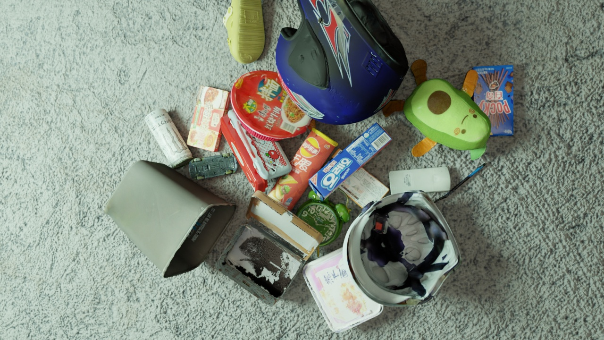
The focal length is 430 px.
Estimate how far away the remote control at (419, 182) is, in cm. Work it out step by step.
Edges: (389, 181), (450, 179)
Actual span across the view ≈ 14.1 cm
Apparent span = √((450 − 389)² + (181 − 179)²) = 61 px
Distance from the camera = focal length × actual span ÷ apparent span = 430 × 14.1 ÷ 61 = 99.4 cm
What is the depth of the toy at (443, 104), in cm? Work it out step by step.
Edges: (382, 113), (485, 114)
Actual span across the view ≈ 22.6 cm
Apparent span = √((485 − 382)² + (114 − 113)²) = 103 px
Distance from the camera = focal length × actual span ÷ apparent span = 430 × 22.6 ÷ 103 = 94.3 cm
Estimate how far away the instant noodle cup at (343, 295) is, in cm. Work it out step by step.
Edges: (325, 254), (360, 324)
Actual span across the view ≈ 18.2 cm
Apparent span = √((360 − 325)² + (324 − 254)²) = 78 px
Distance from the camera = focal length × actual span ÷ apparent span = 430 × 18.2 ÷ 78 = 100.3 cm
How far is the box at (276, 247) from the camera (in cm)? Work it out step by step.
Edges: (292, 212), (240, 285)
Actual span across the view ≈ 20.7 cm
Apparent span = √((292 − 240)² + (285 − 212)²) = 90 px
Distance from the camera = focal length × actual span ÷ apparent span = 430 × 20.7 ÷ 90 = 98.9 cm
